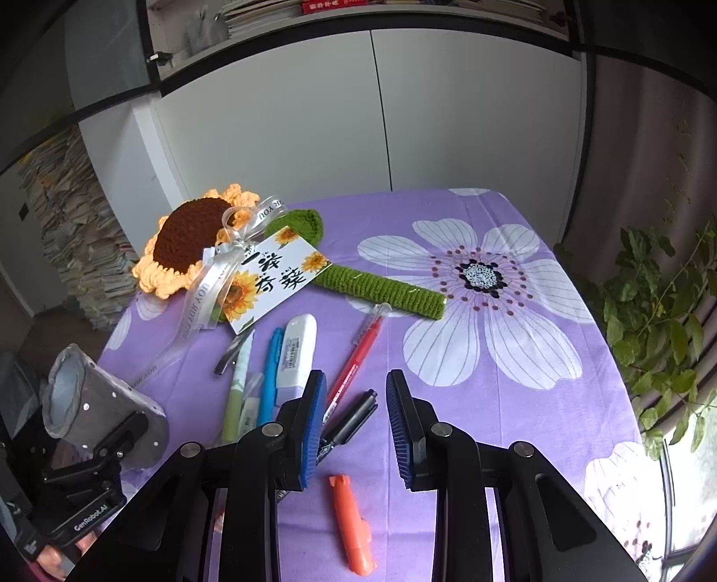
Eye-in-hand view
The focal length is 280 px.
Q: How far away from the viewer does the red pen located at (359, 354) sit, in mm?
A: 209 mm
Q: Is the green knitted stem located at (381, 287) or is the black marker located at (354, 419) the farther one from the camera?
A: the green knitted stem
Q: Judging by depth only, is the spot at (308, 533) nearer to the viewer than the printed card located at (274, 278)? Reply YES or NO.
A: YES
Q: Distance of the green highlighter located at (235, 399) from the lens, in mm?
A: 181 mm
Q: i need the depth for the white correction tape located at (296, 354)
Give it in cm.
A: 20.3 cm
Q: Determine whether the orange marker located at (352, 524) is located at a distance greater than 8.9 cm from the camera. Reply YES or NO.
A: YES
